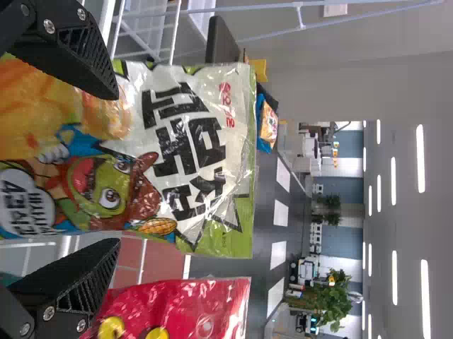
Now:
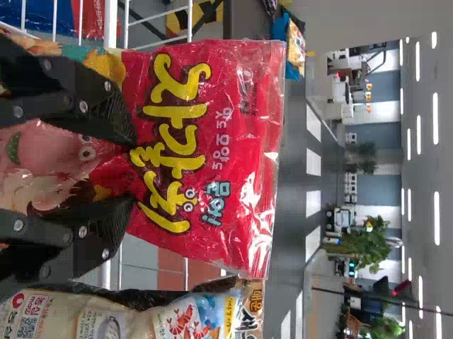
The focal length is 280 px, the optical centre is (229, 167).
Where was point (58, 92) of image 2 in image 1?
moved
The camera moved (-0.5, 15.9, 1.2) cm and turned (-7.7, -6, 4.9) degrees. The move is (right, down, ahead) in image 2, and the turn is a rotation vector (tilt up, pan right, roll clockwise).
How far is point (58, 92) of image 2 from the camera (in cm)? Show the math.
Match in image 1: it moved, so can't triangulate
Depth by eye: about 11.1 cm
